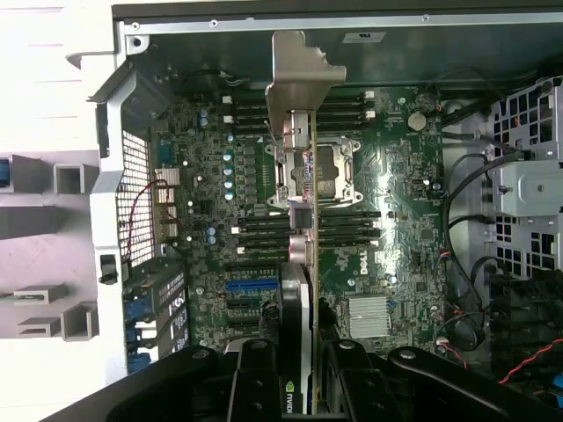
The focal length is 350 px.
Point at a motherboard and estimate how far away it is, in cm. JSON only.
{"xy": [227, 197], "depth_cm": 36.2}
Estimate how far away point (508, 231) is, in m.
0.368
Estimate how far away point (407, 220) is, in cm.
37.8
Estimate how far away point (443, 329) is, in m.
0.384
